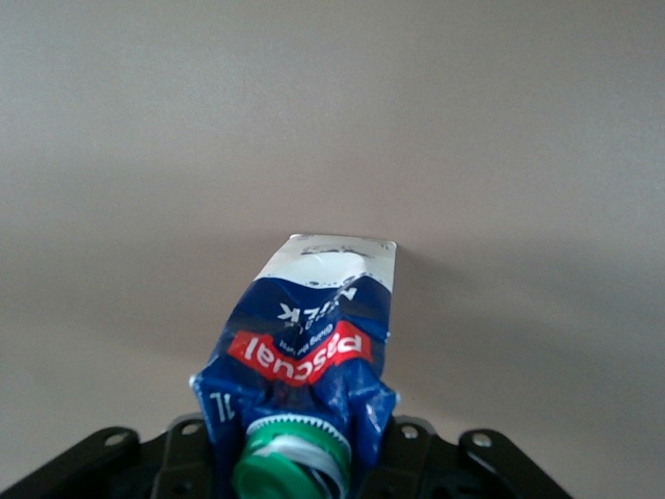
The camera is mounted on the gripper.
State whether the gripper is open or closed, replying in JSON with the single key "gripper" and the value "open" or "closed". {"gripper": "open"}
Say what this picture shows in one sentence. A crumpled blue and white Pascual carton with a green cap sits between the black jaws of a gripper, against a plain greyish-beige surface.
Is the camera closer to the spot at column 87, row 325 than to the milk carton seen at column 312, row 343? No.
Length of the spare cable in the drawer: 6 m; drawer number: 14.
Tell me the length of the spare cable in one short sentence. The spare cable is 6 m long.
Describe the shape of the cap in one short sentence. The cap is round, like a short cylinder.
